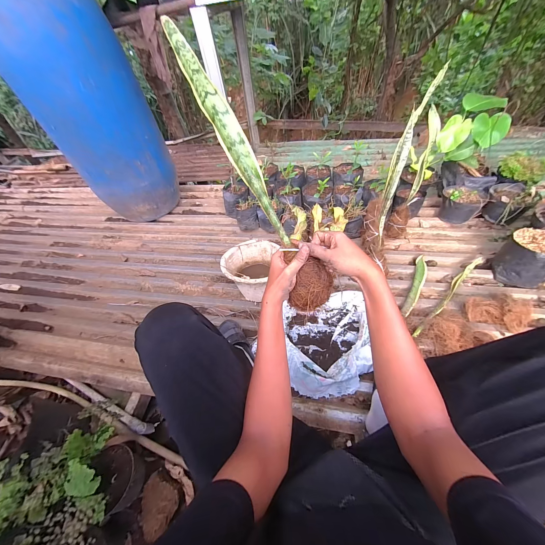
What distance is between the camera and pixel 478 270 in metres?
0.908

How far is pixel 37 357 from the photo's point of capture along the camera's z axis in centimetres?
87.4

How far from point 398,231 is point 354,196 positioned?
0.254m

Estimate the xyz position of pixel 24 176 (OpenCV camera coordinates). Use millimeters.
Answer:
(-2033, -790, 1877)

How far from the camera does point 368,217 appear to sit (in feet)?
3.322

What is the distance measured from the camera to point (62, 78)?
844 millimetres

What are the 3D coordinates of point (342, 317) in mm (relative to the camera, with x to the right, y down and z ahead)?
(257, 166, 840)

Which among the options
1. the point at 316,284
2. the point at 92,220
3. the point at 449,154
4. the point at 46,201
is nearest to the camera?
the point at 316,284

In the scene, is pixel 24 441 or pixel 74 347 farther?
pixel 74 347

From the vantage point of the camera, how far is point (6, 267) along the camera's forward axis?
46.78 inches

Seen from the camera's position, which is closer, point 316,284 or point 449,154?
point 316,284

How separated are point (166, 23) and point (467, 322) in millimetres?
1058

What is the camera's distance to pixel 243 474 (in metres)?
0.291

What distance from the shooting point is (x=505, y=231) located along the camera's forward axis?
977 millimetres

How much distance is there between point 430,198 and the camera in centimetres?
121.7

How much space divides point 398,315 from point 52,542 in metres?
0.756

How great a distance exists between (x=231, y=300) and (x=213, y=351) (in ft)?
1.951

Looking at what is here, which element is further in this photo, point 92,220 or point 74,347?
point 92,220

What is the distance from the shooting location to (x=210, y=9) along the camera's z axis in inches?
37.20

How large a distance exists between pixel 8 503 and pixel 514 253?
1561 mm

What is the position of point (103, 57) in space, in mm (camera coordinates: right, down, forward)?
(-623, -791, 843)

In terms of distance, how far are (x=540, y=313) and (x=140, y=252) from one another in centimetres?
168.4

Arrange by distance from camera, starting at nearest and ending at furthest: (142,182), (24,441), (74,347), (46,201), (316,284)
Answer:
(316,284) → (24,441) → (74,347) → (142,182) → (46,201)
